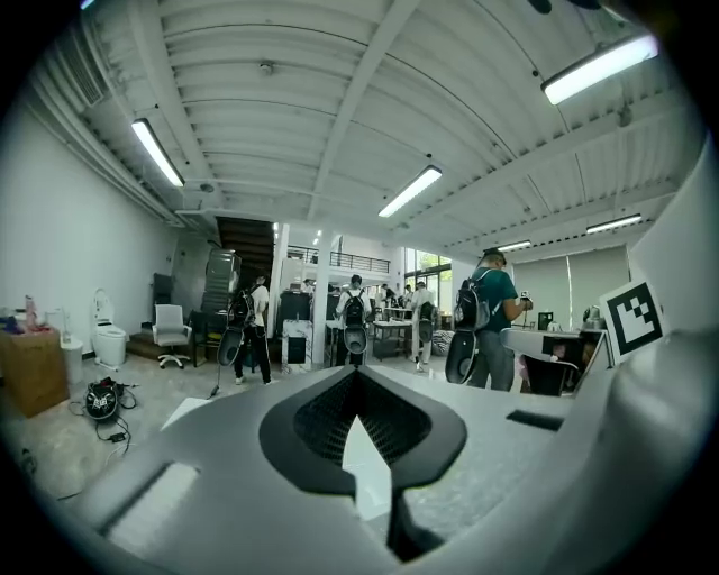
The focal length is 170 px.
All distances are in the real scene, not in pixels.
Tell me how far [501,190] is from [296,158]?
2873 millimetres

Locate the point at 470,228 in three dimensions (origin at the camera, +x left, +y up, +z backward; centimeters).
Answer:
(-247.0, 118.9, -316.7)

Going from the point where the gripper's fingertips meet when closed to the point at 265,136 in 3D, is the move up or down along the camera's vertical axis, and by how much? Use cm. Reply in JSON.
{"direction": "up", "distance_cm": 164.3}

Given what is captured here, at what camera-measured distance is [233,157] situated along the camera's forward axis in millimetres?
1563

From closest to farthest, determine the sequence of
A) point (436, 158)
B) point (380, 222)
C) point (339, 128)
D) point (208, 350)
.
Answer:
point (339, 128) < point (436, 158) < point (208, 350) < point (380, 222)

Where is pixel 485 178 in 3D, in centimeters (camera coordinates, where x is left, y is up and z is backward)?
(-166.9, 135.8, -164.8)

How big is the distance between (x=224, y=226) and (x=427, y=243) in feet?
15.86

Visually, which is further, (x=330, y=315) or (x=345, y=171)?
(x=330, y=315)

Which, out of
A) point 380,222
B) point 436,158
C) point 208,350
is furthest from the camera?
point 380,222

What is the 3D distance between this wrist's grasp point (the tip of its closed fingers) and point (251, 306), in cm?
206.1

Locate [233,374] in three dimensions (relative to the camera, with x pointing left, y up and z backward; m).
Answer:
(1.759, -1.310, -1.931)

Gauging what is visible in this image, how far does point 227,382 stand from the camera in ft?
5.58

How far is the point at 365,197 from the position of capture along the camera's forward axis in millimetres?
2555

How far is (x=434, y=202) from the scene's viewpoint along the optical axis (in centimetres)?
250.1

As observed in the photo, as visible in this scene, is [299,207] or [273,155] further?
[299,207]

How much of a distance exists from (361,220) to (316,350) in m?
2.72

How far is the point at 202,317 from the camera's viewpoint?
7.204ft

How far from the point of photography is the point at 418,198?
8.027ft

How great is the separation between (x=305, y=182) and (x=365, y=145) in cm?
108.4

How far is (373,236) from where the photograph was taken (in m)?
3.60

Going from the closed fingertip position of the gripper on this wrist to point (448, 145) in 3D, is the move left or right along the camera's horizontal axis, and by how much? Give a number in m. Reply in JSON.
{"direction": "right", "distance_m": 0.982}

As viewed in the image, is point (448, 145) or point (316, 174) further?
point (316, 174)

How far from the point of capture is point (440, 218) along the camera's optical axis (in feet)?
9.69

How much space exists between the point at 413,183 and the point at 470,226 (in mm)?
2218

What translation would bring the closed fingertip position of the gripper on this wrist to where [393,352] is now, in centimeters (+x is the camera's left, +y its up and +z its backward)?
(-85.9, -153.9, -358.0)

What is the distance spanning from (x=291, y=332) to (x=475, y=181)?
3.41 m

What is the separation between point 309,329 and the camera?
2.51 metres
